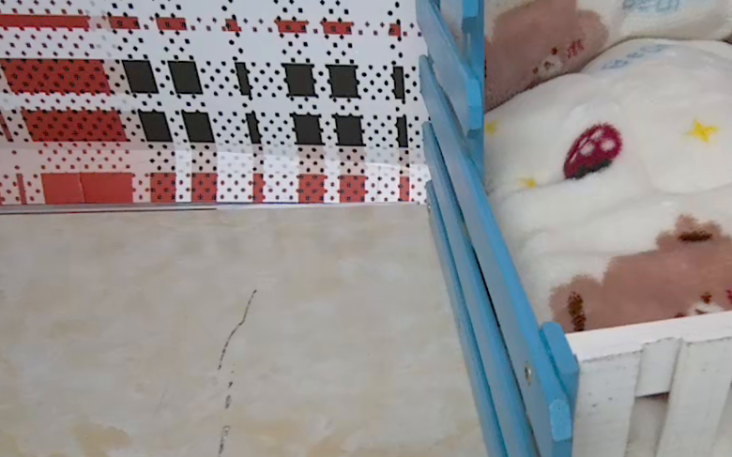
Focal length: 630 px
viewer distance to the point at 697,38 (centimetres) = 33.7
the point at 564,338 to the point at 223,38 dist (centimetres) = 39.5
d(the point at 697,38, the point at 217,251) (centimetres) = 32.0
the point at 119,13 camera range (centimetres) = 50.1
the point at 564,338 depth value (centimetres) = 16.4
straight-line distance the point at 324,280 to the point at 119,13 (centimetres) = 23.1
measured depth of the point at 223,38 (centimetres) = 50.1
